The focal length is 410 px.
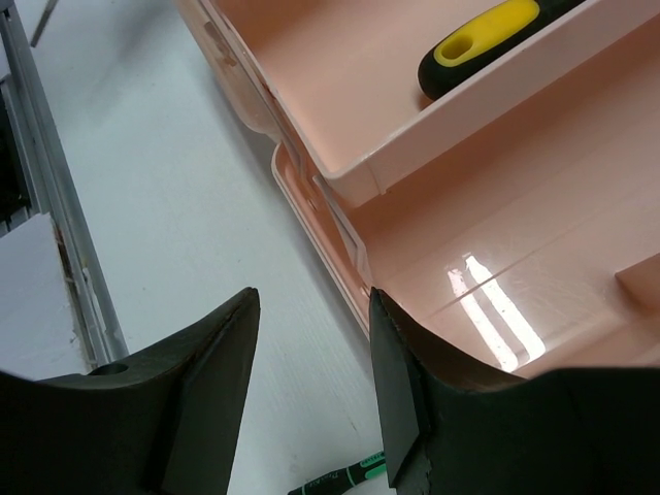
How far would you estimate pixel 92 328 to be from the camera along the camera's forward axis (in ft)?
1.276

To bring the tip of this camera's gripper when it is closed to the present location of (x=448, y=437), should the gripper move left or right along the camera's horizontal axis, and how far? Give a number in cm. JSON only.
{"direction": "right", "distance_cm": 2.3}

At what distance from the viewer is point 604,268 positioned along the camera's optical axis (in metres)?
0.284

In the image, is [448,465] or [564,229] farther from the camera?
[564,229]

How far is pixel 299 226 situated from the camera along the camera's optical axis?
361mm

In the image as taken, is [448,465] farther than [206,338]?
No

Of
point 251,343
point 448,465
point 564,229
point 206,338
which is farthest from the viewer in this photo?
point 564,229

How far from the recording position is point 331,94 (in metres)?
0.234

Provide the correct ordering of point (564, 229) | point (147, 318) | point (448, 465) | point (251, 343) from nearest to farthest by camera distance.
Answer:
point (448, 465) → point (251, 343) → point (564, 229) → point (147, 318)

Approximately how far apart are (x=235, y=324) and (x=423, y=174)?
264mm

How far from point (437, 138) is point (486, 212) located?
0.145 m

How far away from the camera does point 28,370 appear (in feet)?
1.271

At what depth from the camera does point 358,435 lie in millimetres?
298

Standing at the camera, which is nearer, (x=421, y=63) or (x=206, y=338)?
(x=206, y=338)

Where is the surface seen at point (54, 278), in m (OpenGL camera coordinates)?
(-0.286, -0.026, -0.413)

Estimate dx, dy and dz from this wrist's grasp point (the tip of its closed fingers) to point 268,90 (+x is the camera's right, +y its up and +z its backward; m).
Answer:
(-0.027, 0.105, -0.069)

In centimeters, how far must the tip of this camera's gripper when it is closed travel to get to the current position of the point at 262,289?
21.1

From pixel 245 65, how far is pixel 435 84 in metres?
0.101

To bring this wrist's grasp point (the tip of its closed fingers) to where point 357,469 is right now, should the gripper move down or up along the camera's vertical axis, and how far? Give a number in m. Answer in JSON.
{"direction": "down", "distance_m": 0.137}

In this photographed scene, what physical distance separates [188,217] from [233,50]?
0.216 m

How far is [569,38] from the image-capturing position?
179 mm

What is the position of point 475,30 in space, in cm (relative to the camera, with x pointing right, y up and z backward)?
(6.9, 10.6, -19.0)

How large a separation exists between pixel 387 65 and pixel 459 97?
7.0cm

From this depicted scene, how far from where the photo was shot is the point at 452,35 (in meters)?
0.194

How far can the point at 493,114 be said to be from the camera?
0.200 metres

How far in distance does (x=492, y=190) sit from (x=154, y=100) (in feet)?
1.234

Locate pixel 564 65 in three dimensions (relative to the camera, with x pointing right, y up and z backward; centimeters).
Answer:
(11.5, 9.2, -19.6)
